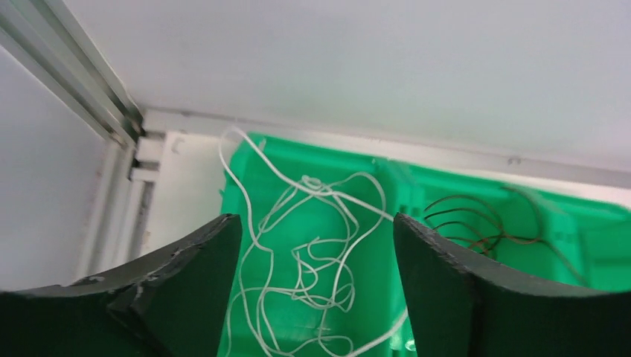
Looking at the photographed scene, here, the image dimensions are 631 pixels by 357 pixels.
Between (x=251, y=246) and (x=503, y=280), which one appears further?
(x=251, y=246)

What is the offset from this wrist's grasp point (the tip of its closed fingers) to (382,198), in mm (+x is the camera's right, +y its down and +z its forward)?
(49, -7, 91)

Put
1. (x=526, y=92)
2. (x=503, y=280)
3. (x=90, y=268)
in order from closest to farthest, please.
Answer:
(x=503, y=280), (x=526, y=92), (x=90, y=268)

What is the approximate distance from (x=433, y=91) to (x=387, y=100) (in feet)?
0.123

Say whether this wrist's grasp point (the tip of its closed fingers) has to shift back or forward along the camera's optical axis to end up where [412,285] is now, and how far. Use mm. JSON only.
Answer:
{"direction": "back", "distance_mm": 30}

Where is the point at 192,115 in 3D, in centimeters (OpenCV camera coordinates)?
(-12.1, -6.4, 30.5)

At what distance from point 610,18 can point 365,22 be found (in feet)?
0.450

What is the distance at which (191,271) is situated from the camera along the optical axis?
0.306ft

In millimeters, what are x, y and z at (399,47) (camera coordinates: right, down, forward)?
(53, -89, 210)

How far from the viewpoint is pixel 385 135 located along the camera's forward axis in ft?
1.078

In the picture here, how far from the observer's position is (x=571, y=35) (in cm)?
19.0

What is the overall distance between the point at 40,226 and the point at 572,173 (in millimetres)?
521

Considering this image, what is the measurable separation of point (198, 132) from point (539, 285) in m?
0.291

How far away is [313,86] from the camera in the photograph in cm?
25.8

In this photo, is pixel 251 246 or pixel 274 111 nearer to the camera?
pixel 251 246

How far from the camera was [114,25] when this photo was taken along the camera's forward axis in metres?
0.205

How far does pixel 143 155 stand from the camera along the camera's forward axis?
29.0 cm

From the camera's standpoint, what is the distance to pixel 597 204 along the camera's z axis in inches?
11.80

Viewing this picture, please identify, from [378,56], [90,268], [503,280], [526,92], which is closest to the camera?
[503,280]

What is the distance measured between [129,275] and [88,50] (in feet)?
0.709

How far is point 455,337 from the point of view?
0.269ft

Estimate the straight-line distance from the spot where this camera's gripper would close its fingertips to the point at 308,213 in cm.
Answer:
13.2

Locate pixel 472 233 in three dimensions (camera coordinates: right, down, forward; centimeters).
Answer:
(14.2, 4.7, 29.7)

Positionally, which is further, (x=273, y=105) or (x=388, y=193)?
(x=273, y=105)

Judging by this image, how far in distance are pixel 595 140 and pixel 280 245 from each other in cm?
32.6

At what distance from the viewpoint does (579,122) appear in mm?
283

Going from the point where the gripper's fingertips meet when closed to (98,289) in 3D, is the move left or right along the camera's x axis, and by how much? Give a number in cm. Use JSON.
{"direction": "left", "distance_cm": 4.1}
